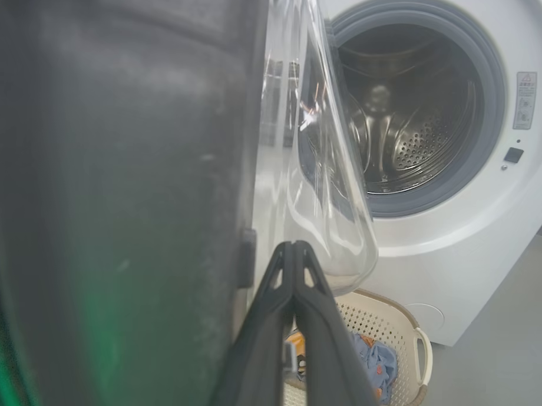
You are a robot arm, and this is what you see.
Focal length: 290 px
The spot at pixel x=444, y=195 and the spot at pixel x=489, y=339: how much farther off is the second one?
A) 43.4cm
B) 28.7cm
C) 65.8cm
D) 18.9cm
D)
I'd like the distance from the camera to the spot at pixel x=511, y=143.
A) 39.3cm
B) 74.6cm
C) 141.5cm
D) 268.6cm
A)
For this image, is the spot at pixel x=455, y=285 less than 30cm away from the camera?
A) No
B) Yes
A)
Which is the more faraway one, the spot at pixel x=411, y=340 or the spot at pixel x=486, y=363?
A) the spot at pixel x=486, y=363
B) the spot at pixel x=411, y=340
A)
